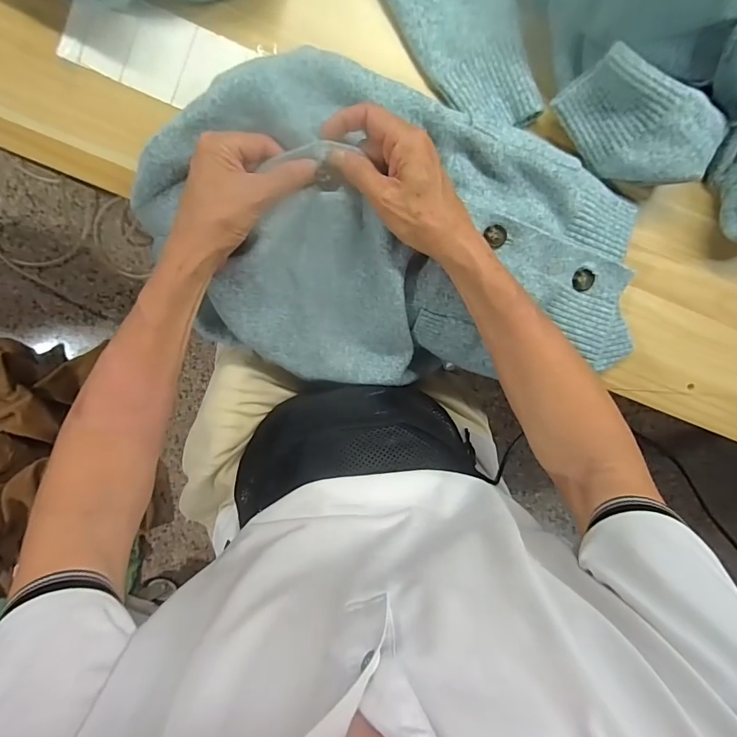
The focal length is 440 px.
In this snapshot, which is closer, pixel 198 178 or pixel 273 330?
pixel 198 178

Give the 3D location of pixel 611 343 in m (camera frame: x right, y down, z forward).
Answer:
(0.246, -0.025, 0.446)

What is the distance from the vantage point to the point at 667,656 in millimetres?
229

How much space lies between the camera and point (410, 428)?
43.6cm

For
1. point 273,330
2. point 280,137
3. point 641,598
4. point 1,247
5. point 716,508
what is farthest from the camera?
point 716,508

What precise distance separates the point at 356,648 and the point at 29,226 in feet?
4.21

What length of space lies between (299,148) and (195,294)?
0.15 m

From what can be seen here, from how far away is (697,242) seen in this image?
0.45 meters

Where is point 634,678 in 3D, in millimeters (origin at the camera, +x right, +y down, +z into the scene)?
(133, 155, 221)

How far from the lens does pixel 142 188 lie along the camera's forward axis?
0.40 metres

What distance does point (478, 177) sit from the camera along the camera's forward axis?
41.3 centimetres

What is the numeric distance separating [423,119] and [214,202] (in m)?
0.20

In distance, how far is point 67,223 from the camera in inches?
43.51

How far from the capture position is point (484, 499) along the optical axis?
0.38 metres

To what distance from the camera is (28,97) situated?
1.423 ft

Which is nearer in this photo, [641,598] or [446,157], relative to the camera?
[641,598]

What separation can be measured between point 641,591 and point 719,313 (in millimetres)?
356

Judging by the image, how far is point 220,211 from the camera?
356 millimetres

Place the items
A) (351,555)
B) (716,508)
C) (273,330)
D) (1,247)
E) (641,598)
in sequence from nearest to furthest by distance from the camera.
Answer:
(641,598), (351,555), (273,330), (1,247), (716,508)

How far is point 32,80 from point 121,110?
89 mm

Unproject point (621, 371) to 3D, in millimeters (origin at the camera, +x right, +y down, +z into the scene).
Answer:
(271, 3, 472)

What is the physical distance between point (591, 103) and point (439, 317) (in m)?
0.23

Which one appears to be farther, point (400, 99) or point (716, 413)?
point (716, 413)
